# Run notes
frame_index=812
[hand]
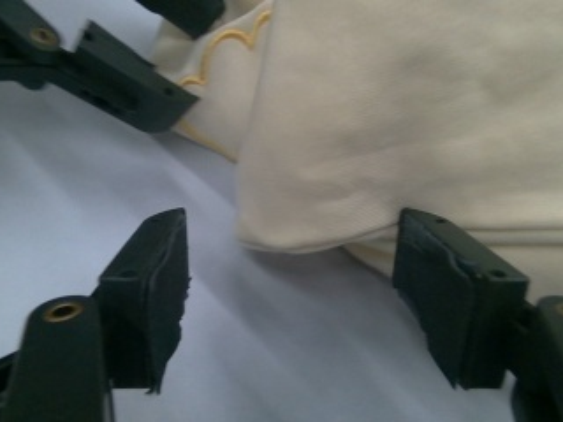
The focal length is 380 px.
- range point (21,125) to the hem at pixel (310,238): 0.133 m
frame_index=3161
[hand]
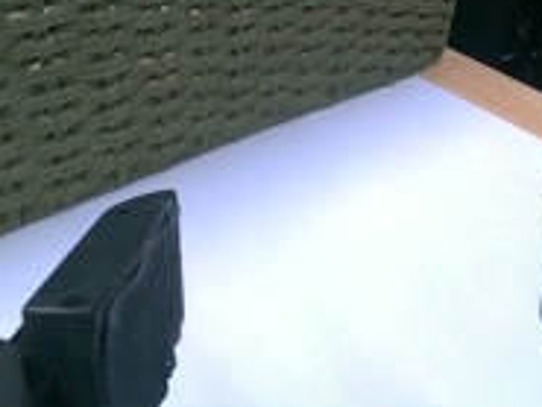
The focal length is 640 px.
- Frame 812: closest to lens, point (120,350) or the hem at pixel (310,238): Point (120,350)
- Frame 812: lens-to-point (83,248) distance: 0.127 m
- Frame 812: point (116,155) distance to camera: 0.152 m
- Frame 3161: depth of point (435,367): 0.248 m
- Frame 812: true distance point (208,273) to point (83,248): 0.044 m
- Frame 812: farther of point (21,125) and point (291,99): Point (21,125)
